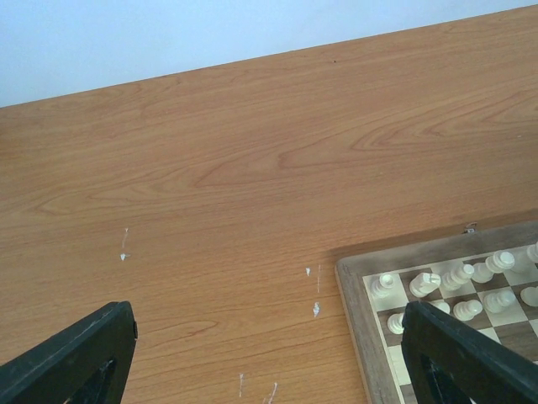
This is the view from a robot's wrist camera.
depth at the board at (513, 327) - 27.5 cm
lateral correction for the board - right
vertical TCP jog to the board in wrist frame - 14.0 cm down
